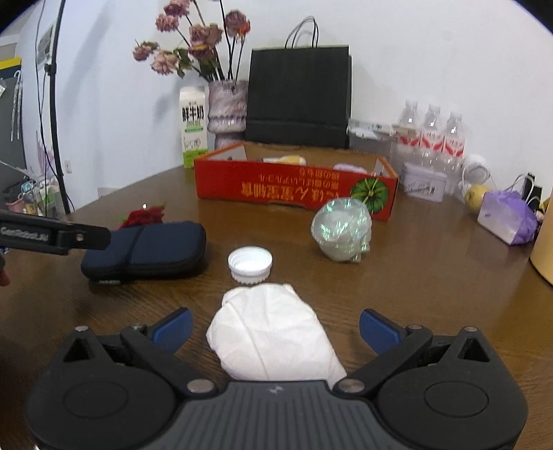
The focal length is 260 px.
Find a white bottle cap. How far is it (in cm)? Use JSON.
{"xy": [250, 265], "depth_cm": 23.4}
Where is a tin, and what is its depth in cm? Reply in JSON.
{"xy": [423, 182], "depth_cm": 48.8}
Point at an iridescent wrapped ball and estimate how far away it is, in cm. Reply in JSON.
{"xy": [340, 230], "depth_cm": 24.3}
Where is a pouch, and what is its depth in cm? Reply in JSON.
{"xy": [149, 251], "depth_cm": 22.5}
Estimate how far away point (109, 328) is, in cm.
17.3
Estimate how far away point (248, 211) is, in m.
0.388
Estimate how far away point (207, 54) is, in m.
0.477
